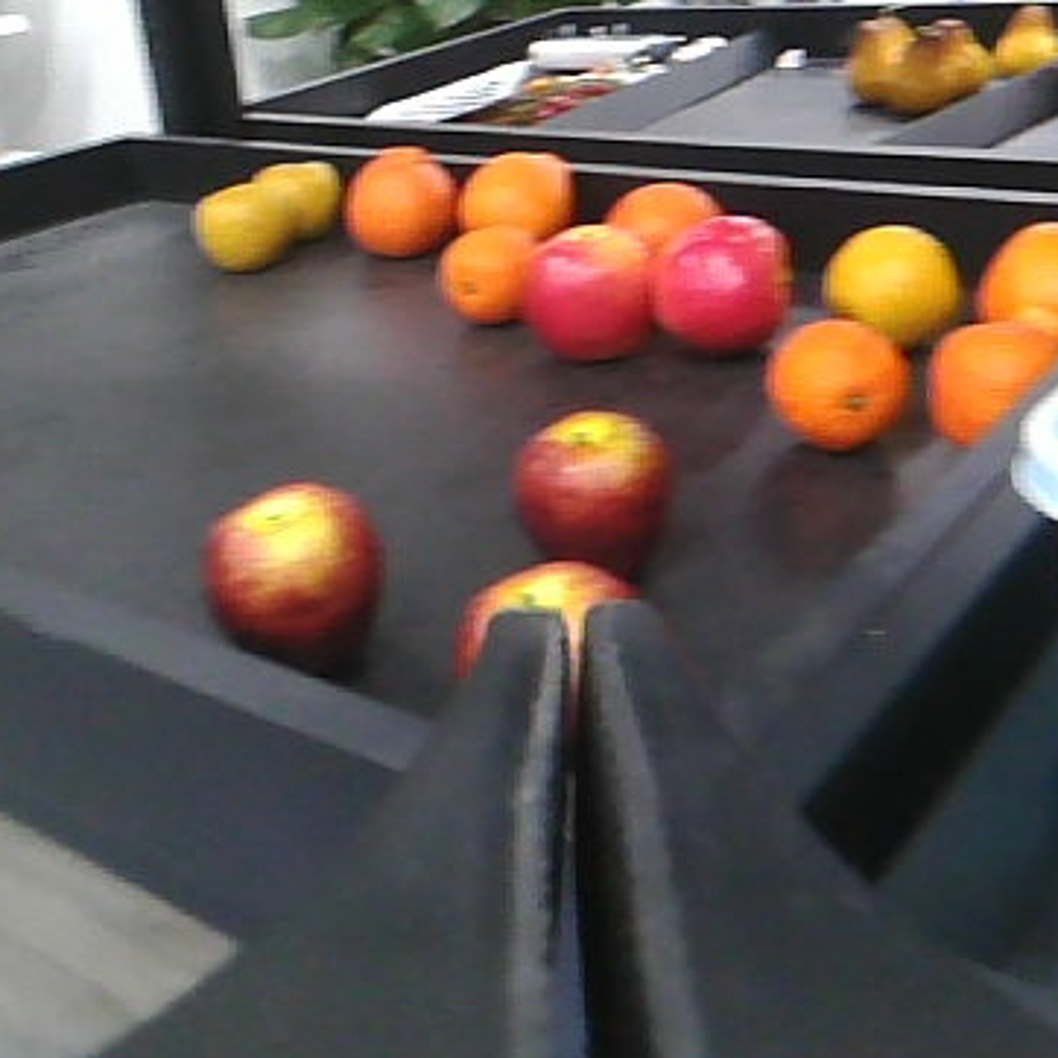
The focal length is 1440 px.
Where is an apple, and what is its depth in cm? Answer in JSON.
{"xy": [293, 559], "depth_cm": 61.5}
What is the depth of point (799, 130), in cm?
159.7
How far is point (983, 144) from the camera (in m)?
1.433
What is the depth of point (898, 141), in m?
1.348
